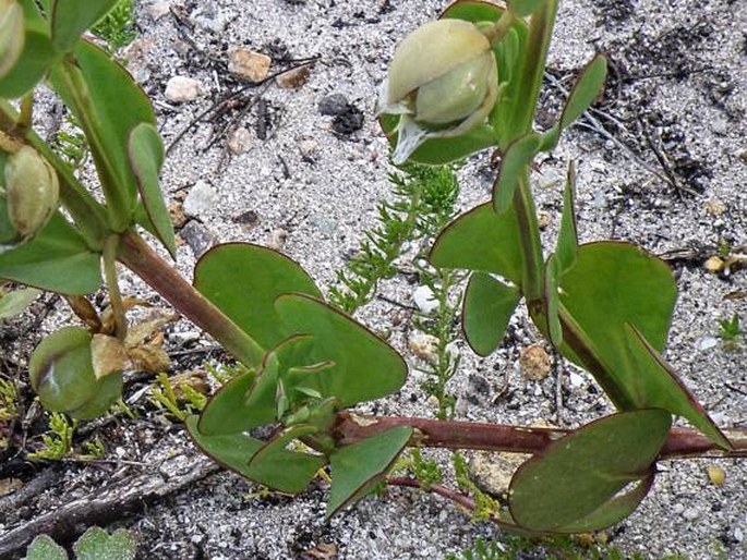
A grasp on the brown seed pod at x=29, y=191 requires a jaw opening of about 0.6 cm.
The inflated seed capsule at x=440, y=83 is approximately 1.2 cm in width.
The object referred to as the brown seed pod at x=29, y=191 is roughly 1.0 cm long.
A gripper closing on the reddish brown stem at x=187, y=299 needs an opening of about 0.4 cm.
The straight-line distance between the green succulent leaf at x=105, y=121 and the brown seed pod at x=29, y=191 is 3.1 cm.
The depth of the green succulent leaf at x=105, y=121 is 22.5 cm.
